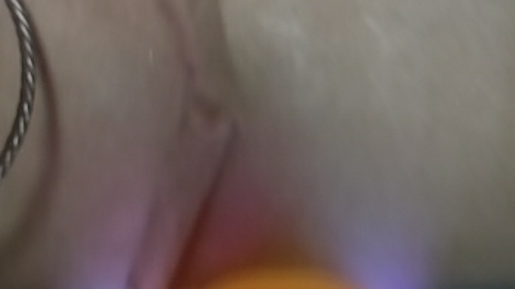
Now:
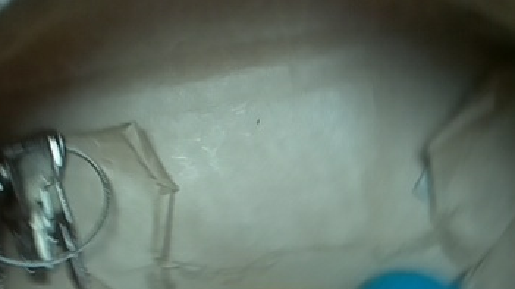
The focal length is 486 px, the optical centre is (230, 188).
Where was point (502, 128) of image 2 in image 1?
out of view
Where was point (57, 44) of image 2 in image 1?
out of view
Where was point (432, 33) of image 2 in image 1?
out of view
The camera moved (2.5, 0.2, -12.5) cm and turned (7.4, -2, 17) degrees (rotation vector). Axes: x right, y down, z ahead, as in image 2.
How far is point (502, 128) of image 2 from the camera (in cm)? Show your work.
Match in image 1: out of view, so can't triangulate
Depth: about 17.7 cm
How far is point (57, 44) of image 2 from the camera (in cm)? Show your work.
Match in image 1: out of view, so can't triangulate
Depth: about 16.2 cm
